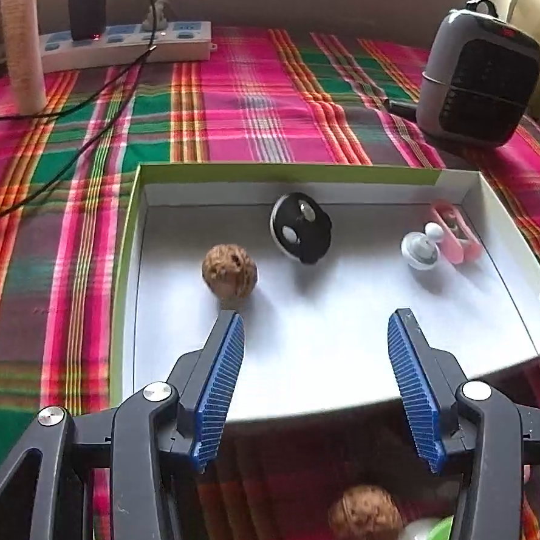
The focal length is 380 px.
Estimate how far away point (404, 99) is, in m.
0.406
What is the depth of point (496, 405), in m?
0.069
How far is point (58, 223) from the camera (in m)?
0.200
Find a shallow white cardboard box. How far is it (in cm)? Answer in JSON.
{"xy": [313, 321], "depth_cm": 19.4}
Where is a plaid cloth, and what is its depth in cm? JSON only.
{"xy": [23, 288], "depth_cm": 16.4}
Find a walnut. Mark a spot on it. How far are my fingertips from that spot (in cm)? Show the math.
Where the fingertips would meet: pixel (314, 320), depth ≈ 13.1 cm
Walnut: pixel (229, 270), depth ≈ 17.7 cm
Ahead = object depth - fingertip depth = 17.7 - 13.1 = 4.6 cm
Right of the fingertips ≈ -4.1 cm
Down from the fingertips ≈ -1.2 cm
Straight-line distance = sqrt(ahead^2 + right^2 + down^2) = sqrt(4.6^2 + (-4.1)^2 + (-1.2)^2) = 6.3 cm
